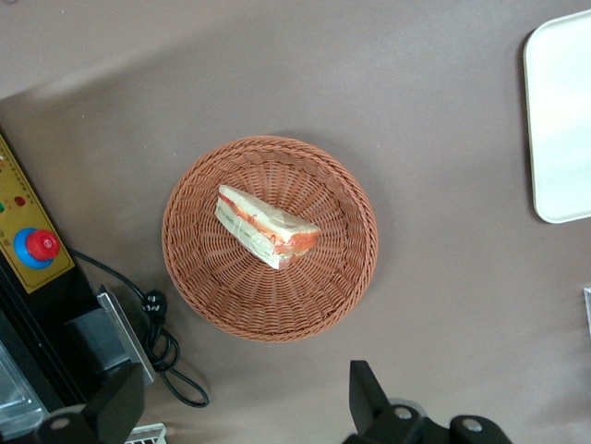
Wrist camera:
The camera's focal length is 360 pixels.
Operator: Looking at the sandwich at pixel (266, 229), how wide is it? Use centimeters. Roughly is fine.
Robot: The sandwich at pixel (266, 229): about 7 cm.
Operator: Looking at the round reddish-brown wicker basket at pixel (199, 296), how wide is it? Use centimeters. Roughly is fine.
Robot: The round reddish-brown wicker basket at pixel (199, 296): about 29 cm.
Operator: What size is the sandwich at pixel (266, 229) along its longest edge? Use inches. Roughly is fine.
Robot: Approximately 6 in.
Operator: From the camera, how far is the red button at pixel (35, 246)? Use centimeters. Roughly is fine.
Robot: Looks like 46 cm.
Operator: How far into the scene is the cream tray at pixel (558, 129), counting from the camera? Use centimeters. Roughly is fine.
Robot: I'd say 48 cm.
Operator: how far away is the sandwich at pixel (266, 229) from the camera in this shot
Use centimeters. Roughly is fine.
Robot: Approximately 45 cm.
